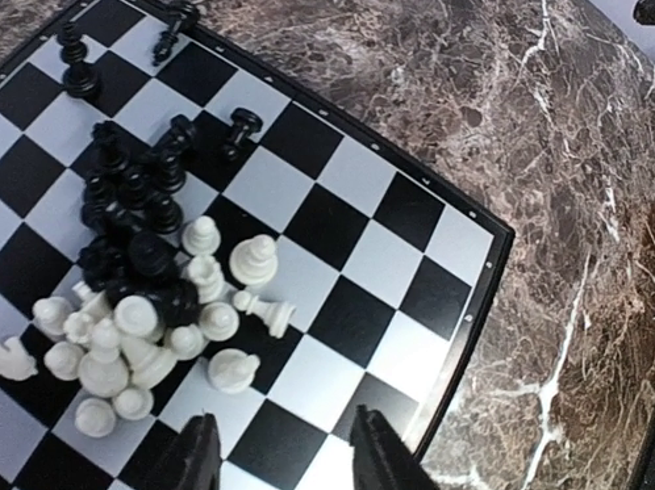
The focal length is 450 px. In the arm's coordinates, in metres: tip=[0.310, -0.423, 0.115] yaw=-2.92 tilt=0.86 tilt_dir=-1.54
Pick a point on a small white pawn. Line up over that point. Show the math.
Small white pawn: at (232, 368)
Spot straight below the gripper: (241, 411)
Error right in the image ~ -0.004 m
Error up in the image ~ 0.017 m
Image right, in the arm's axes = (cos(yaw), sin(yaw)) = (cos(-2.92), sin(-2.92)) = (-0.976, -0.220)
Image up, in the arm's axes = (-sin(yaw), cos(yaw)) = (0.220, -0.976)
Move = error right * image right + error up * image up = -0.004 * (-0.976, -0.220) + 0.017 * (0.220, -0.976) = (0.008, -0.016) m
New position = tip + move = (0.310, -0.423) + (0.008, -0.016) = (0.318, -0.439) m
Length of the move = sqrt(0.008**2 + (-0.016)**2) = 0.018 m
Lined up before the move (within 0.02 m)? 0.018 < 0.02, so yes
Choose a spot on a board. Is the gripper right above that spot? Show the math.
Board: at (393, 260)
Spot straight below the gripper: (241, 411)
Error right in the image ~ 0.071 m
Error up in the image ~ 0.065 m
Image right, in the arm's axes = (cos(yaw), sin(yaw)) = (cos(-2.92), sin(-2.92)) = (-0.976, -0.220)
Image up, in the arm's axes = (-sin(yaw), cos(yaw)) = (0.220, -0.976)
Move = error right * image right + error up * image up = 0.071 * (-0.976, -0.220) + 0.065 * (0.220, -0.976) = (-0.055, -0.079) m
New position = tip + move = (0.310, -0.423) + (-0.055, -0.079) = (0.255, -0.502) m
Length of the move = sqrt((-0.055)**2 + (-0.079)**2) = 0.096 m
Lined up (within 0.02 m)? 0.096 >= 0.02, so no
